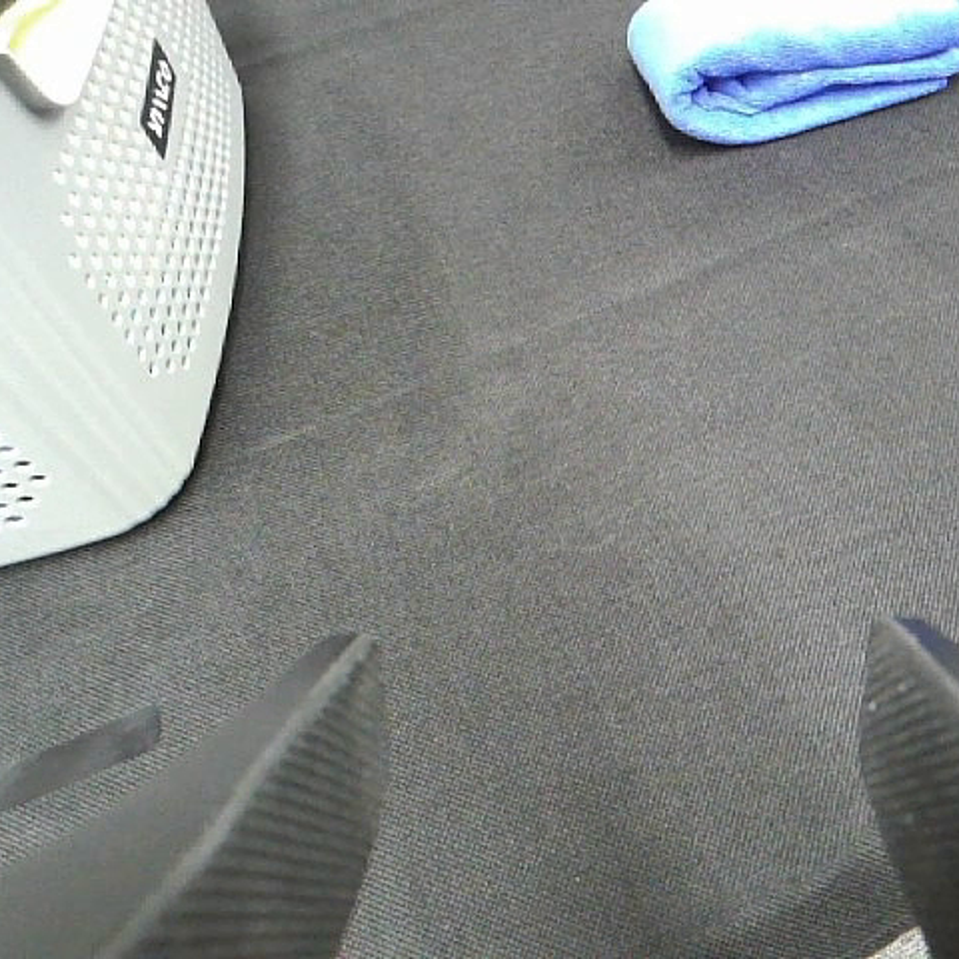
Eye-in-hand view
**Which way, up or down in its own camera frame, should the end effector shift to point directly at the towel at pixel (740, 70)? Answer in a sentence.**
Aiming the end effector at the towel requires, in the camera image, a move up.

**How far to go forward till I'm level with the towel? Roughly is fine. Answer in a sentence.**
Measured along the approach axis, the fingertips are short of the towel by 42 centimeters.

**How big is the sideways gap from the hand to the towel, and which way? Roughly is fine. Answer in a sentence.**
The side offset from the fingertips to the towel works out to 7 centimeters right.

